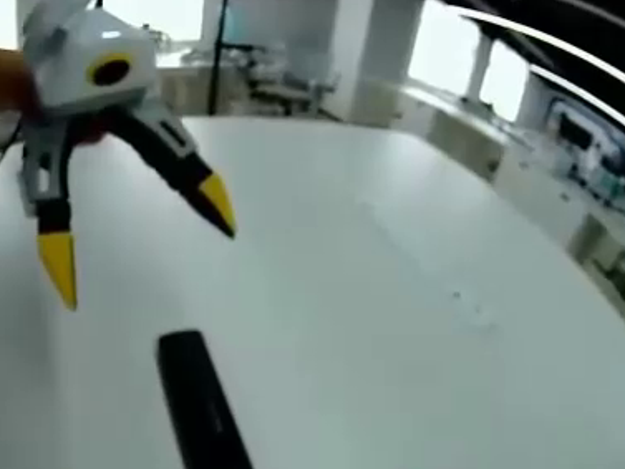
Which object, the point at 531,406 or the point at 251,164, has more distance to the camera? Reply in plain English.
It would be the point at 251,164.
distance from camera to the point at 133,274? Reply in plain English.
Estimated at 31.1 centimeters.
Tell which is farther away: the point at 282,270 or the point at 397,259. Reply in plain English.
It would be the point at 397,259.
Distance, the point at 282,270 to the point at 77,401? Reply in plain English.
23.7 centimeters
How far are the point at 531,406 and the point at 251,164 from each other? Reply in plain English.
Best guess: 53.8 centimeters.
